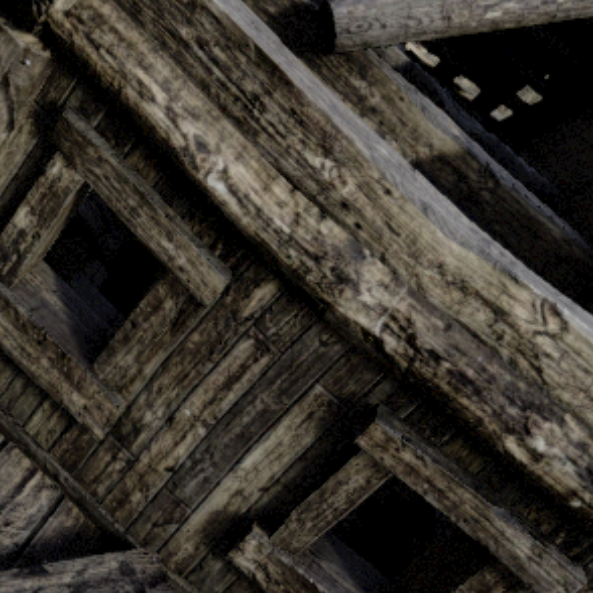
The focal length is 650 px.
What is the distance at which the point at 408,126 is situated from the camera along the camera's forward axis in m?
5.56

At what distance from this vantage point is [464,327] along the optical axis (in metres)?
3.55

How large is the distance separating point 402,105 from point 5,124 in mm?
3341

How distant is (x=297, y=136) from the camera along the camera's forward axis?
3.26 meters

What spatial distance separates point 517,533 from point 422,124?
3160mm

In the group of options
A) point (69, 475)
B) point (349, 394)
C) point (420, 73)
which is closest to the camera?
point (349, 394)

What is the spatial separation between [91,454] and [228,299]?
4.87 ft

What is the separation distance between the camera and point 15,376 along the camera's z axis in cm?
414

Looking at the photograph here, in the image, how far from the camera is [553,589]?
3933 mm

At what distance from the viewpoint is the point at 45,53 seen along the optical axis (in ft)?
10.7

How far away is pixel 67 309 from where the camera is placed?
4157 mm

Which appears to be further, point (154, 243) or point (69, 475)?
point (69, 475)

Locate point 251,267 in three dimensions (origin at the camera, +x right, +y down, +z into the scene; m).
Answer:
(-0.27, -0.17, 3.63)

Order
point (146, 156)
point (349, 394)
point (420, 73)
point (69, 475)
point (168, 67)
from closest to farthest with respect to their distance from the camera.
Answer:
point (168, 67)
point (146, 156)
point (349, 394)
point (69, 475)
point (420, 73)

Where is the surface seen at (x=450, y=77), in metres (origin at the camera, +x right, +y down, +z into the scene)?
(2.48, -3.63, 10.79)

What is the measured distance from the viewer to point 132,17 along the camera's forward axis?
3.15m

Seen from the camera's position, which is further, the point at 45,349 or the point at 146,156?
the point at 45,349

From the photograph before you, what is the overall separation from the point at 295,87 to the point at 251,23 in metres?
0.45

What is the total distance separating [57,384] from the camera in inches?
157

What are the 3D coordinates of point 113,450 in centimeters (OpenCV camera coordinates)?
(-120, 98, 422)

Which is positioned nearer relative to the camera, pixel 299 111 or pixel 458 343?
pixel 299 111

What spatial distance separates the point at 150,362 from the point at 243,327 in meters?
0.66

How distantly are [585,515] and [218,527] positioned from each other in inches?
79.9
